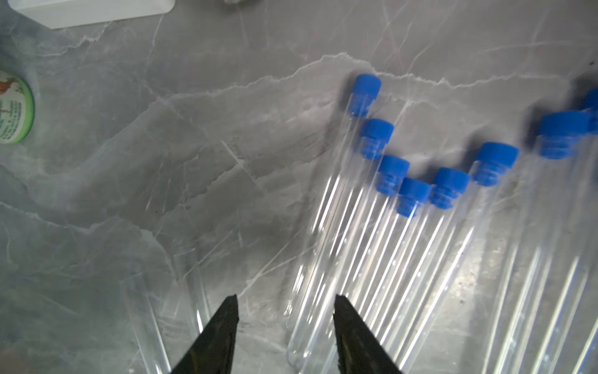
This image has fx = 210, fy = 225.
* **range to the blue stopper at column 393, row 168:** 0.119 m
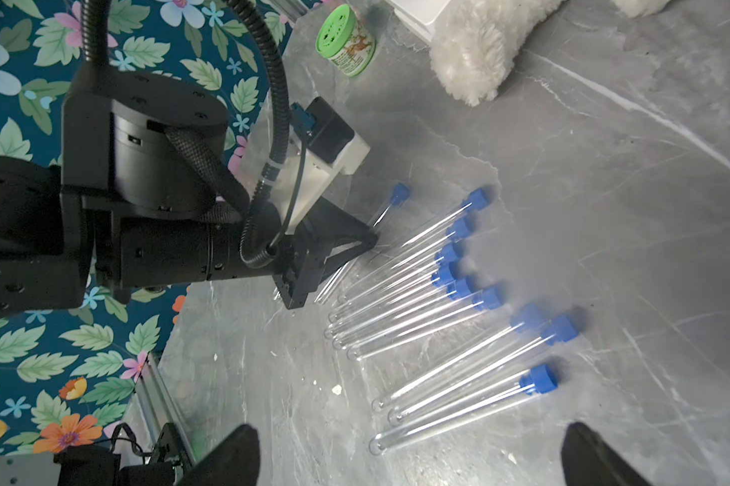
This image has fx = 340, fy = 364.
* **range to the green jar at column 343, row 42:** 0.430 m
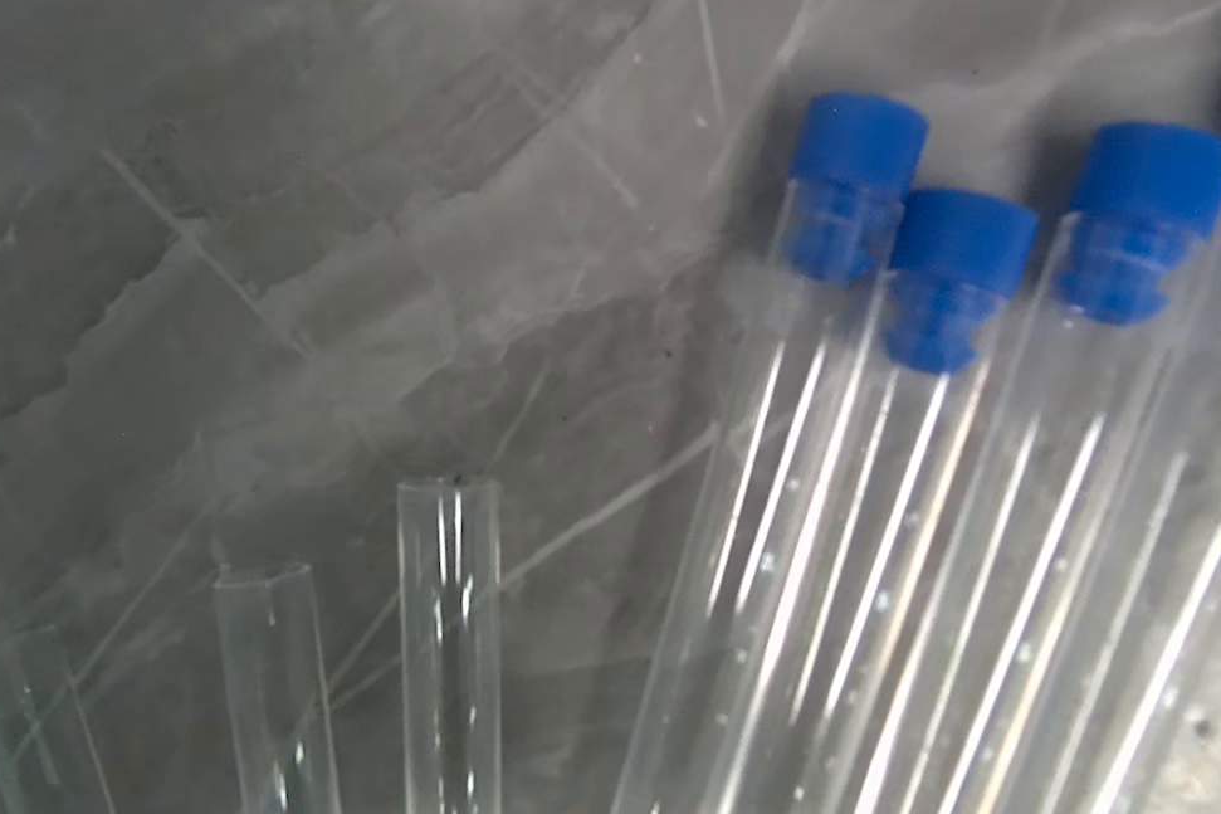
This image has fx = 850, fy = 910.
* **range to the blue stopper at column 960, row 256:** 0.105 m
